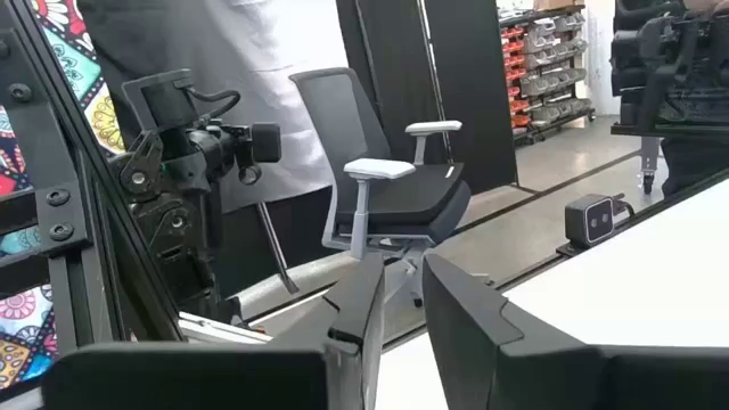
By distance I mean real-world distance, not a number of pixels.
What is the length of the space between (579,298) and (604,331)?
0.146ft

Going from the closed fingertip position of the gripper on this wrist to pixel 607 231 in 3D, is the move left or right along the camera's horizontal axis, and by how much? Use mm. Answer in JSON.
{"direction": "right", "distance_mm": 268}

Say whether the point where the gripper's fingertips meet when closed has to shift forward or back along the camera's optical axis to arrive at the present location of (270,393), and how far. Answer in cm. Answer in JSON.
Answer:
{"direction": "back", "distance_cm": 7.5}

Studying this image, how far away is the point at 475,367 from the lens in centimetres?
7.3

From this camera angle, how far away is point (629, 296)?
12.90 inches

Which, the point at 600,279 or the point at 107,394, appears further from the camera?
the point at 600,279

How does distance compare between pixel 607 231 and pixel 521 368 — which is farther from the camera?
pixel 607 231

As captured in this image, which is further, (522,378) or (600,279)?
(600,279)

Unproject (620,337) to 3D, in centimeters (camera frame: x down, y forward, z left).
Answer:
(10.3, 29.0, -20.0)

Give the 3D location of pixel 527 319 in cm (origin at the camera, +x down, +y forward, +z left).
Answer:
(2.1, 6.7, -2.9)

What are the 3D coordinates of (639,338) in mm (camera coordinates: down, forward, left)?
(103, 285, -212)

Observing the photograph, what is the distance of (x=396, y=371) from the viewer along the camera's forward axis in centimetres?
31.7

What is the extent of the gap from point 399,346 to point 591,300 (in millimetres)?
181

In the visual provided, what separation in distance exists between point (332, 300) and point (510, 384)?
0.035 m

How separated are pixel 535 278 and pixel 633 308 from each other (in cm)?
8.9

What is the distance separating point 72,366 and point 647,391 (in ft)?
0.178

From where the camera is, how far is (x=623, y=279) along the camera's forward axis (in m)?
0.350

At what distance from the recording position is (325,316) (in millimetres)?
68

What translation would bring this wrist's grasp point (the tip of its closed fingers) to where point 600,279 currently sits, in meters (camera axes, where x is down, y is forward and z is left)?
(0.052, 0.249, -0.217)

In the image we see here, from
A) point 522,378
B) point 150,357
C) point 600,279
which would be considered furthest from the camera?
point 600,279

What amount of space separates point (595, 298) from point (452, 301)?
0.325 m

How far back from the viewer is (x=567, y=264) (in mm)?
392

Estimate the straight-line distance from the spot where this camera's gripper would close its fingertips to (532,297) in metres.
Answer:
0.301

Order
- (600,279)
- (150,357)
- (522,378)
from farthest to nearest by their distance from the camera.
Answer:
1. (600,279)
2. (522,378)
3. (150,357)

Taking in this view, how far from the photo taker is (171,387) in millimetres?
34

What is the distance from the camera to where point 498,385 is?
64mm

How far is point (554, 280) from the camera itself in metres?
0.374
